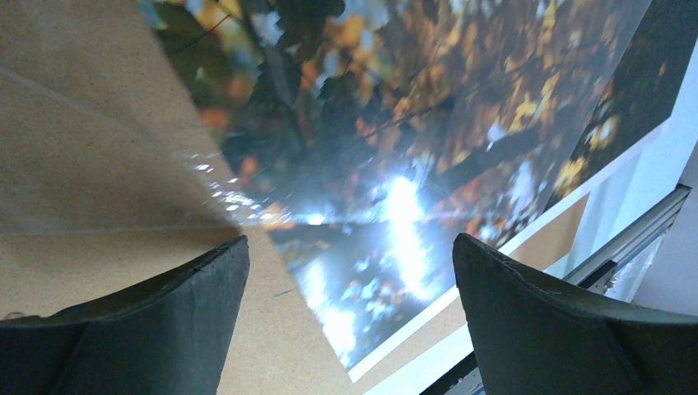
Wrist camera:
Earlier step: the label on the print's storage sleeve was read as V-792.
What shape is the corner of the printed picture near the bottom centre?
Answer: A pointed right-angle corner
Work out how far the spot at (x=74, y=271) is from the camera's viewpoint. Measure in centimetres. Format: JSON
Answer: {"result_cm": 11.9}
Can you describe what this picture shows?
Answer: Two dark gripper jaws reach over a glossy print of autumn leaves and branches, which lies at an angle on a brown surface and reflects a bright light.
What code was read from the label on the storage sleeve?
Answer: The code read from the label was V-792.
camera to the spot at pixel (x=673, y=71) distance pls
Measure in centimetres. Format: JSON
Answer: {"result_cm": 32.2}
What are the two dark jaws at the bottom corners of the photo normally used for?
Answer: Gripping and holding objects
